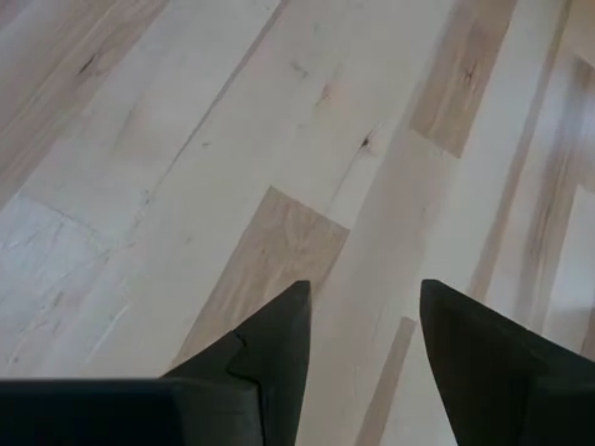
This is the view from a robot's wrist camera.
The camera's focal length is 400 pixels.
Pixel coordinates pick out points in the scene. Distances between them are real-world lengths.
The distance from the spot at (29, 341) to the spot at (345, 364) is 5 inches.
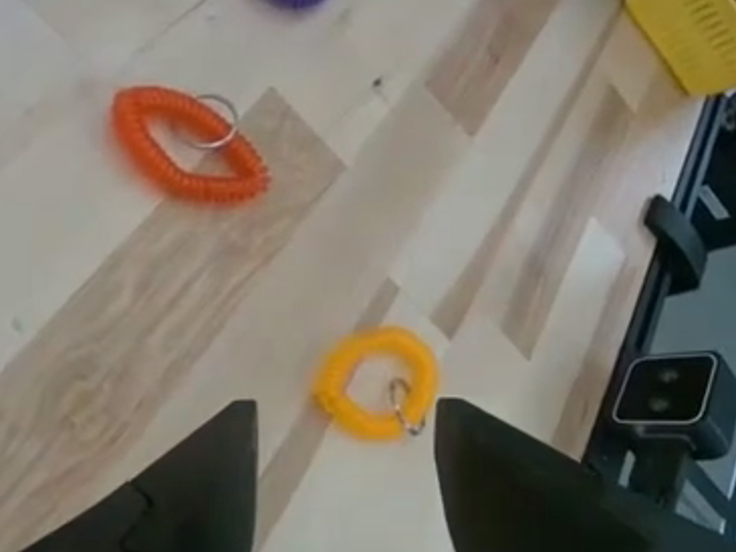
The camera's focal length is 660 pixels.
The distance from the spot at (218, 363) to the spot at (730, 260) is 100 inches.
